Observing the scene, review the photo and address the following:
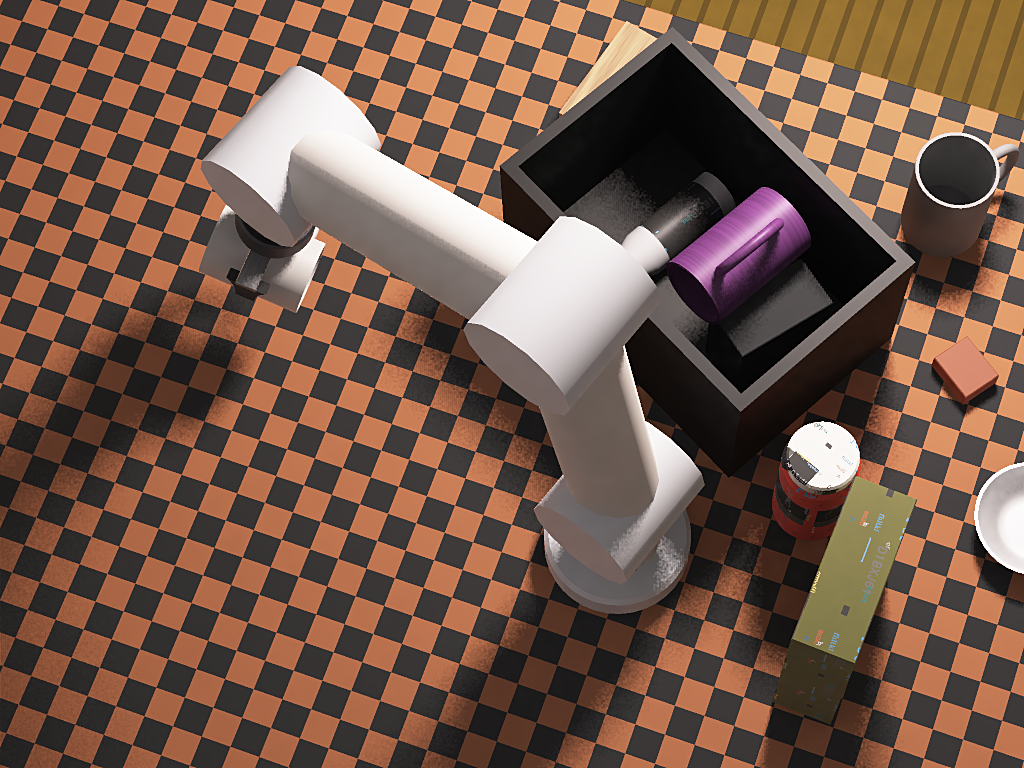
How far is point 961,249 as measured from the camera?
226.3 cm

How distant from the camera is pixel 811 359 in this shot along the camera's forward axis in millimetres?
2083

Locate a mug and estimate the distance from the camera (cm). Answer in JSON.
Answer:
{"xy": [953, 183], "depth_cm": 228.5}

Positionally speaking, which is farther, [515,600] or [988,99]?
[988,99]

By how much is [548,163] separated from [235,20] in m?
0.39

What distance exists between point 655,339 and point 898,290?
213 mm

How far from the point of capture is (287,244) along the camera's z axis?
6.441 ft

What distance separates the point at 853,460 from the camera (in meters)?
2.06

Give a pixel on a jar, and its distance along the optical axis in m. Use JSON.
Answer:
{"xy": [814, 480], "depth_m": 2.054}

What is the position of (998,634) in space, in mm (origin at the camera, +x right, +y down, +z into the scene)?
(419, 216, 2145)

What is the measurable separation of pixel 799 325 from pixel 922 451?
0.17m

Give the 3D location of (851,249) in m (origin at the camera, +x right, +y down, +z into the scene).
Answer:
(0.293, -0.116, 2.150)

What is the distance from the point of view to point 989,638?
214.4 centimetres

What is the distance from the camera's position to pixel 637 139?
7.506ft

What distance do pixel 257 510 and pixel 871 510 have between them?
0.56m

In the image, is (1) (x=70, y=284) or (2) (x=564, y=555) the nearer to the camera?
(2) (x=564, y=555)

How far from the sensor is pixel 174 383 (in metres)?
2.25

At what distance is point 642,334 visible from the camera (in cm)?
212.1

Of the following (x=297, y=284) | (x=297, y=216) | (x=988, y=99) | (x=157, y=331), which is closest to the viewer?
(x=297, y=216)
